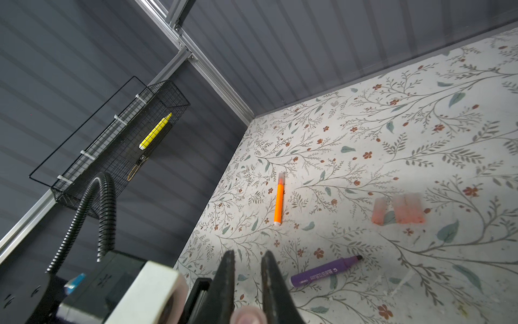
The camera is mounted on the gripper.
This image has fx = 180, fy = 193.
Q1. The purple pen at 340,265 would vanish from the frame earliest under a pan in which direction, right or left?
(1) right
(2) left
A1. (2)

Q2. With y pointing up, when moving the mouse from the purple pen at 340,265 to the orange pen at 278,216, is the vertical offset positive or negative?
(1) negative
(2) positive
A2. (2)

